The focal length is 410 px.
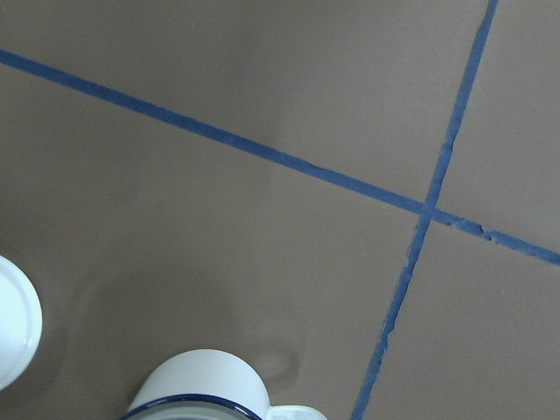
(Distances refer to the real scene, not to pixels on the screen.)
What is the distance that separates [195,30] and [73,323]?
0.772 feet

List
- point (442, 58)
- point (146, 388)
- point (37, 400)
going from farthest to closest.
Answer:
1. point (442, 58)
2. point (37, 400)
3. point (146, 388)

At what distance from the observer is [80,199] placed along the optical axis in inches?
11.64

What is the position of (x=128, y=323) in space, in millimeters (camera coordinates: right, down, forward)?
(-111, 82, 297)

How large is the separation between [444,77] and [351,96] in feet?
0.26

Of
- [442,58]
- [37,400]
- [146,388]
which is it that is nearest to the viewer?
[146,388]

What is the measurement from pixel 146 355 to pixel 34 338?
0.08m

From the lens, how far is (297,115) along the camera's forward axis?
313 millimetres

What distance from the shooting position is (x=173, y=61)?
305mm

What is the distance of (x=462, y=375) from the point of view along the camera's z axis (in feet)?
1.06

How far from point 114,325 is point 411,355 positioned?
0.23 metres

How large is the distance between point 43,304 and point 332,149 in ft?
0.80

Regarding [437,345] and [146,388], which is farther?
[437,345]

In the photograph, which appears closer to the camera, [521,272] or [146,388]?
[146,388]

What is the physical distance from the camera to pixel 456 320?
1.058 ft

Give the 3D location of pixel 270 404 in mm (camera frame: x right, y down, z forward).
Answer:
(-7, 146, 308)

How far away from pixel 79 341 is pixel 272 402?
14.9 cm

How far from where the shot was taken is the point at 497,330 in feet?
1.07

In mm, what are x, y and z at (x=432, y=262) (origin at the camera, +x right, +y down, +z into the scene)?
(121, 40, 321)

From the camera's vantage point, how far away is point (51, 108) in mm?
295

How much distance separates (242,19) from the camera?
311 millimetres

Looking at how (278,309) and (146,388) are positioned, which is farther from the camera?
(278,309)

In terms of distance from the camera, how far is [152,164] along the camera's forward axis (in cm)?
30.1
